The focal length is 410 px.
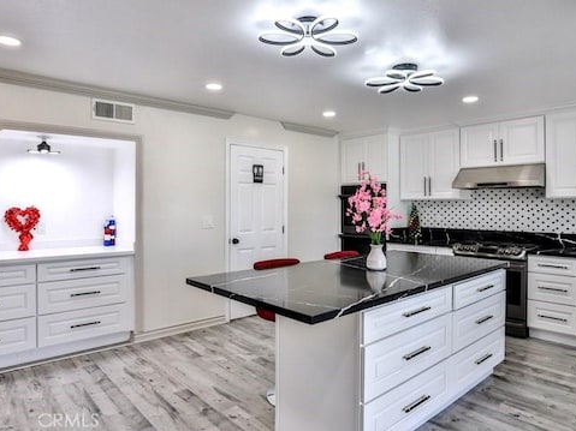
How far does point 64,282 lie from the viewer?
3516 mm

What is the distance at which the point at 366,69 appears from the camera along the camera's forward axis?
310 centimetres

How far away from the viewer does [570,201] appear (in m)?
4.37

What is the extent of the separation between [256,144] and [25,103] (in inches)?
92.2

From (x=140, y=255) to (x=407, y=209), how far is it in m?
3.52

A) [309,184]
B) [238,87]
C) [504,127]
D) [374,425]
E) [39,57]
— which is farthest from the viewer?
[309,184]

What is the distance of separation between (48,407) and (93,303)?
1.10 m

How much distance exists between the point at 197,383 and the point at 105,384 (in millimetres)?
683

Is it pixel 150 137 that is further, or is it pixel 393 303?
pixel 150 137

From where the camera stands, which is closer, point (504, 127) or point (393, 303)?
point (393, 303)

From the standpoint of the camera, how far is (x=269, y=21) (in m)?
2.30

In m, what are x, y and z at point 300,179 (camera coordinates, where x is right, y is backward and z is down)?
(0.16, -5.36, -0.47)

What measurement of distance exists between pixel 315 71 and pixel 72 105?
6.97 ft

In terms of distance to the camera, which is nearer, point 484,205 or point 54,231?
point 54,231

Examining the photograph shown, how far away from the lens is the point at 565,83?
3426mm

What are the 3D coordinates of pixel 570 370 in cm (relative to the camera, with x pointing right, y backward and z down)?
(229, -333, 126)

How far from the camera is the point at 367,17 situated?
88.7 inches

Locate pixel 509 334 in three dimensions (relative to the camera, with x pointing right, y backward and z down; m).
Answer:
(2.27, -4.23, 1.22)

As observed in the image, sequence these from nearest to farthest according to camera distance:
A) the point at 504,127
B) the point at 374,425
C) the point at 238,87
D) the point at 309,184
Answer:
1. the point at 374,425
2. the point at 238,87
3. the point at 504,127
4. the point at 309,184

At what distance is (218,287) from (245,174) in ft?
9.06

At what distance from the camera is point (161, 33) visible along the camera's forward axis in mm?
2467

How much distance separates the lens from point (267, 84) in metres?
3.52

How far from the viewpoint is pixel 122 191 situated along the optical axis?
4268 mm
